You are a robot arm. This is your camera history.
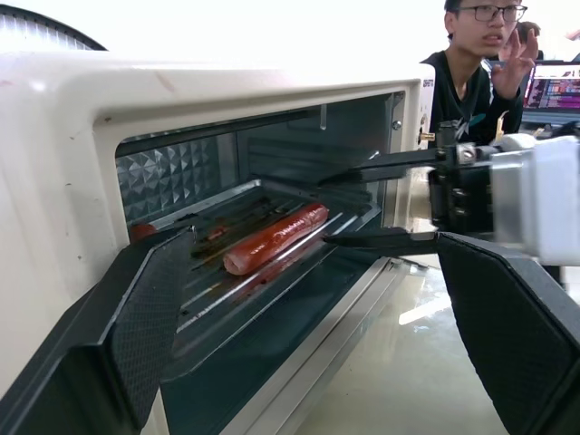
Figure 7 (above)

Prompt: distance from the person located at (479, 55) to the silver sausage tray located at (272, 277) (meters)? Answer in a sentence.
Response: From the person located at (479, 55) to the silver sausage tray located at (272, 277) it is 0.970 meters.

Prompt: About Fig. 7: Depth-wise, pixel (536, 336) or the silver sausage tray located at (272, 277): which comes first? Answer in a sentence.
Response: Measured from the camera, the closer of pixel (536, 336) and the silver sausage tray located at (272, 277) is pixel (536, 336).

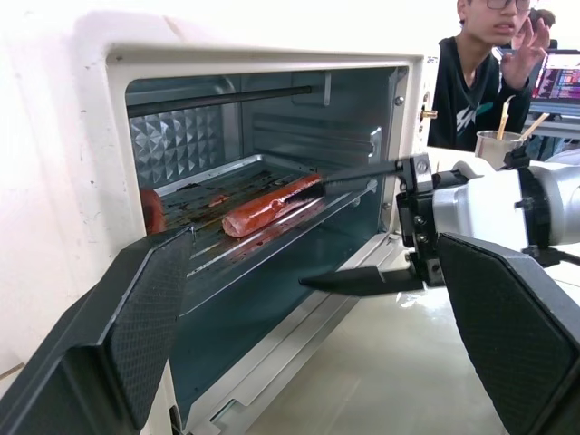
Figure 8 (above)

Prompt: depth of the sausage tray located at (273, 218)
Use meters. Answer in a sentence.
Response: The z-distance from the camera to the sausage tray located at (273, 218) is 0.313 meters.

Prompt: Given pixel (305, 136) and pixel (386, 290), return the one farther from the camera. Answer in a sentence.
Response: Of pixel (305, 136) and pixel (386, 290), the more remote from the camera is pixel (305, 136).

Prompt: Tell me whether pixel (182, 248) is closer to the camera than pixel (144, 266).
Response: Nope.

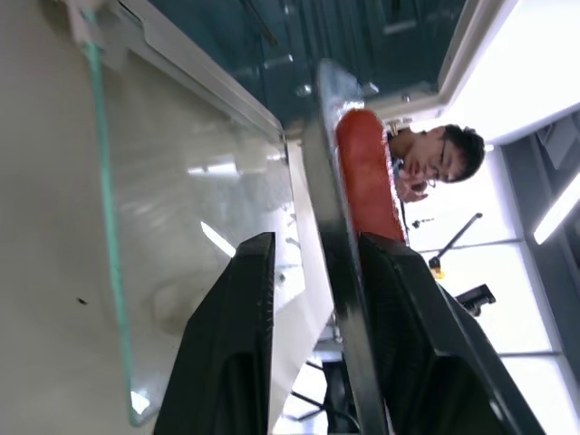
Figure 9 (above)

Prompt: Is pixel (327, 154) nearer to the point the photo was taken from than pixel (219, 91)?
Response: Yep.

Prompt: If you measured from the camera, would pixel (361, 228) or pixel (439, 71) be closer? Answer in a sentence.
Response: In this photo, of pixel (361, 228) and pixel (439, 71), the one closer to the camera is pixel (361, 228).

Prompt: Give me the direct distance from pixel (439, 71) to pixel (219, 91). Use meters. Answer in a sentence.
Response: The actual distance between pixel (439, 71) and pixel (219, 91) is close to 0.194 meters.

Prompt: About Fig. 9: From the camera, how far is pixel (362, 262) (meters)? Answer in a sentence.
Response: Seen from the camera, pixel (362, 262) lies at a depth of 0.084 meters.

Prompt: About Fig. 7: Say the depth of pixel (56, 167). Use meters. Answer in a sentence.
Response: Pixel (56, 167) lies at roughly 0.082 meters from the camera.

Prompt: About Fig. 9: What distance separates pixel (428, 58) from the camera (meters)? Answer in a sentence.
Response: Looking through the camera, pixel (428, 58) is about 0.314 meters away.

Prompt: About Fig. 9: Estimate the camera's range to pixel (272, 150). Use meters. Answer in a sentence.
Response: Pixel (272, 150) has a depth from the camera of 0.345 meters.

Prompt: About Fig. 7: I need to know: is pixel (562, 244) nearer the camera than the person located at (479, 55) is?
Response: Yep.

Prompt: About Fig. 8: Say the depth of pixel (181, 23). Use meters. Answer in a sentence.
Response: The camera sees pixel (181, 23) at a depth of 0.100 meters.

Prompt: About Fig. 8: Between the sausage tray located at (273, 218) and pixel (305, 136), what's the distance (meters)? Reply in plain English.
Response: Straight-line distance, the sausage tray located at (273, 218) to pixel (305, 136): 0.130 meters.

